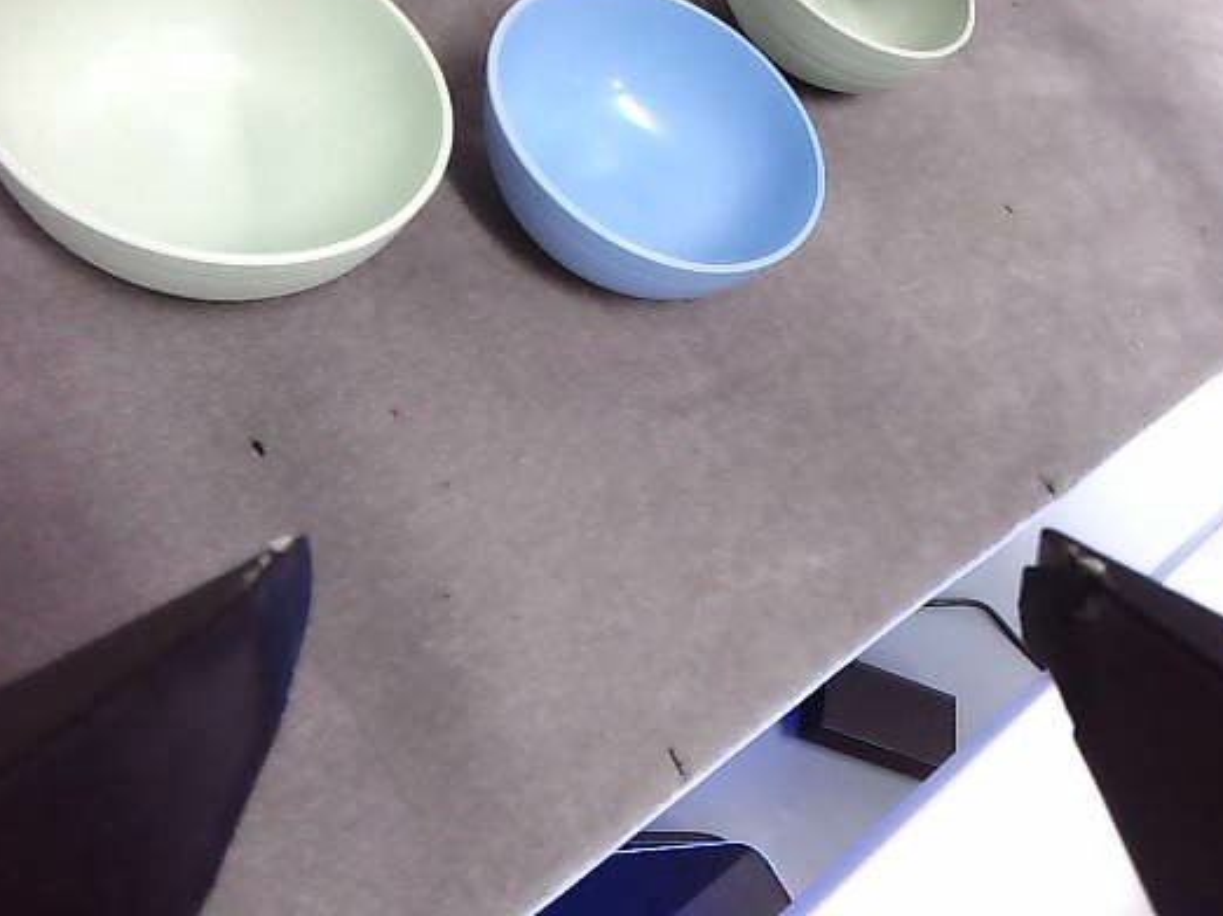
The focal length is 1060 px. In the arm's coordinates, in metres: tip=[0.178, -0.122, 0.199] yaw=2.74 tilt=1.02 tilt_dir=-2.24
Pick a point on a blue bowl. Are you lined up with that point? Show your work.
Blue bowl: pixel (652, 148)
Spot straight below the gripper: (380, 851)
Error right in the picture ~ 0.069 m
Error up in the picture ~ 0.279 m
Picture right, in the arm's axes = (cos(yaw), sin(yaw)) = (cos(2.74), sin(2.74)) = (-0.920, 0.391)
Picture up, in the arm's axes = (-sin(yaw), cos(yaw)) = (-0.391, -0.920)
Move = error right * picture right + error up * picture up = 0.069 * (-0.920, 0.391) + 0.279 * (-0.391, -0.920) = (-0.173, -0.230) m
Target = tip + move = (0.178, -0.122) + (-0.173, -0.230) = (0.005, -0.352) m
Distance to move = sqrt((-0.173)**2 + (-0.230)**2) = 0.288 m
Lined up (within 0.02 m)? 0.288 >= 0.02, so no
